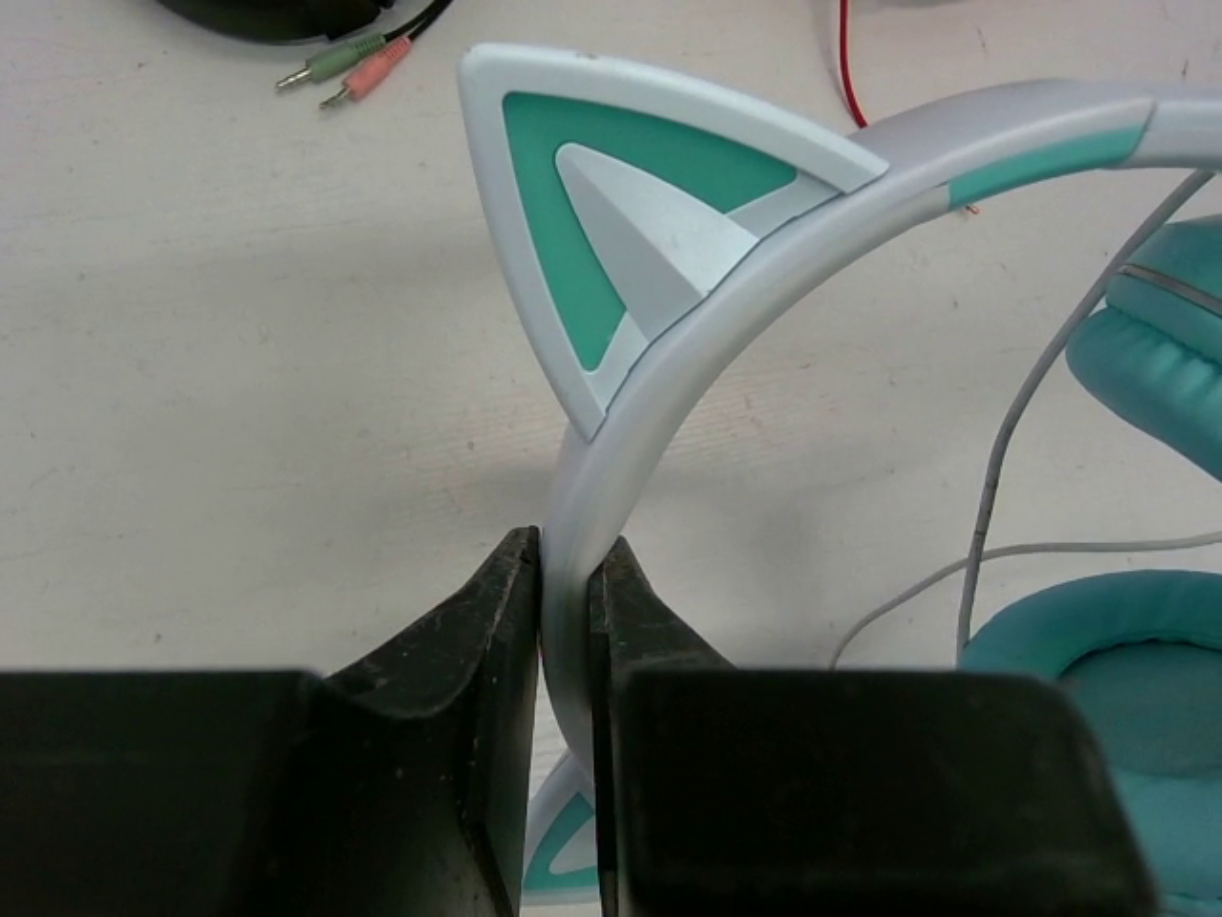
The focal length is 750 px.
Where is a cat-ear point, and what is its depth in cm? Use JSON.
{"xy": [631, 211], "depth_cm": 9.7}
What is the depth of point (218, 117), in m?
0.292
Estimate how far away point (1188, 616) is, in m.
0.173
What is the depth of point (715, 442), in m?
0.307
